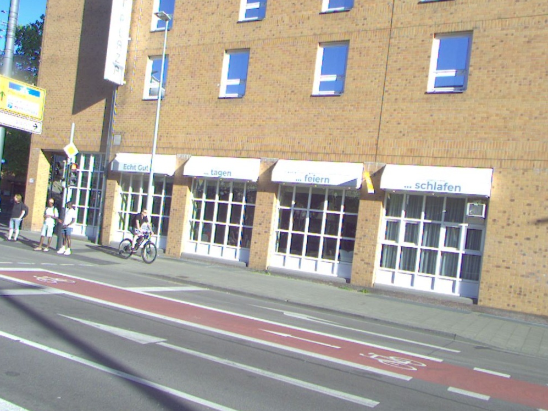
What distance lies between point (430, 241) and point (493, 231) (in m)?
1.88

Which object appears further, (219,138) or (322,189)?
(219,138)

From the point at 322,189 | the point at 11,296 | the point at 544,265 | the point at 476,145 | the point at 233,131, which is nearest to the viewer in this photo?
the point at 11,296

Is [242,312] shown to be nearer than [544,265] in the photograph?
Yes

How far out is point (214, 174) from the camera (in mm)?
20075

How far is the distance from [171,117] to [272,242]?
665cm

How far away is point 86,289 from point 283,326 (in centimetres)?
426

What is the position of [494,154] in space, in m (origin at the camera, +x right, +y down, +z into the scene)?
(6.29, -1.40, 16.01)

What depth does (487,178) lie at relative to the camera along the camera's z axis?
15.8m

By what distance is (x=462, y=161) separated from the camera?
16.4 meters

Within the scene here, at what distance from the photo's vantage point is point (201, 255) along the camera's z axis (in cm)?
2063

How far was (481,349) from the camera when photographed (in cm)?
1071

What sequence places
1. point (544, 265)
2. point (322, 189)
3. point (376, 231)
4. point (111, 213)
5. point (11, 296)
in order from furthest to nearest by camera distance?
point (111, 213) → point (322, 189) → point (376, 231) → point (544, 265) → point (11, 296)

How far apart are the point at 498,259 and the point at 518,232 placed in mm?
878

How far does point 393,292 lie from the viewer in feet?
55.5

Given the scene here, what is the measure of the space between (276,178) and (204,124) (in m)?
4.10

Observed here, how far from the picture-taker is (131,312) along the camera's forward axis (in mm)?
8913

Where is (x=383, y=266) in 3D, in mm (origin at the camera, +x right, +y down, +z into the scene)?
(3501, 1898, 17647)

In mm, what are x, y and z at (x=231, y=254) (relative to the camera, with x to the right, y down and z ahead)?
(-1617, 1767, 20164)

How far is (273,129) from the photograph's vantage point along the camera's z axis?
64.0ft

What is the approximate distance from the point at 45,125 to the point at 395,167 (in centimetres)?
1703

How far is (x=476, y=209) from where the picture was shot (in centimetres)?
1590

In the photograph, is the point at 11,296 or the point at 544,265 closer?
the point at 11,296
